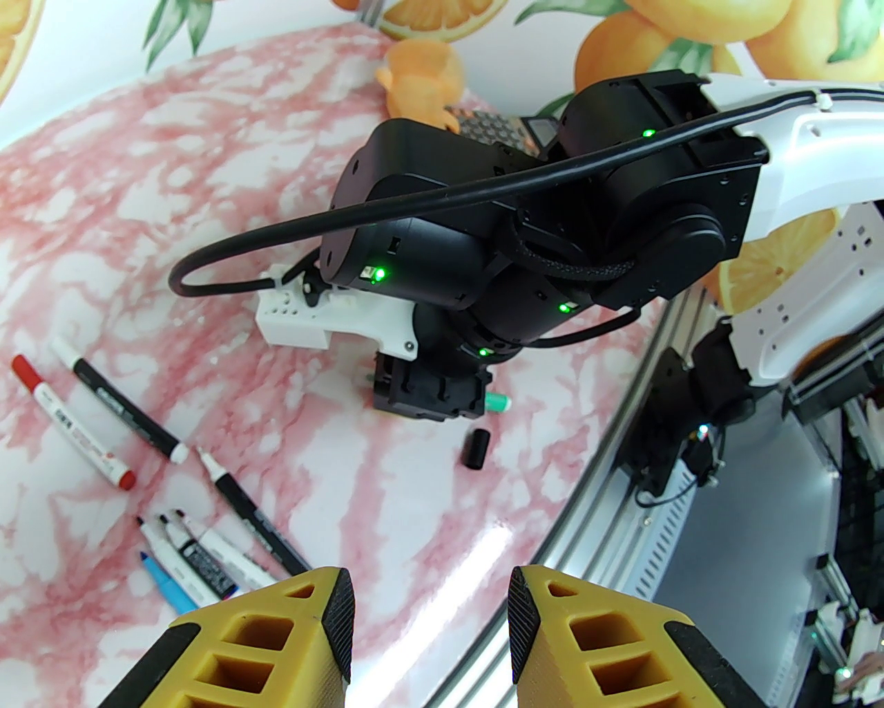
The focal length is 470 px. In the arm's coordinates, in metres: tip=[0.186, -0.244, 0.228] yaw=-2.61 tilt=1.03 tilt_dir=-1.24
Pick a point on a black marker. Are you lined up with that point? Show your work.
Black marker: pixel (106, 392)
Where the gripper would land if lowered straight down: (299, 585)
Offset right in the image: about -0.153 m
Offset up in the image: about 0.106 m
Image right, in the arm's axes = (cos(yaw), sin(yaw)) = (cos(-2.61), sin(-2.61)) = (-0.862, -0.507)
Image up, in the arm's axes = (-sin(yaw), cos(yaw)) = (0.507, -0.862)
Move = offset right * image right + offset up * image up = -0.153 * (-0.862, -0.507) + 0.106 * (0.507, -0.862) = (0.186, -0.014) m
Target = tip + move = (0.186, -0.244) + (0.186, -0.014) = (0.372, -0.258) m
Distance to move = sqrt(0.186^2 + (-0.014)^2) = 0.187 m
Lined up (within 0.02 m)? 0.187 >= 0.02, so no
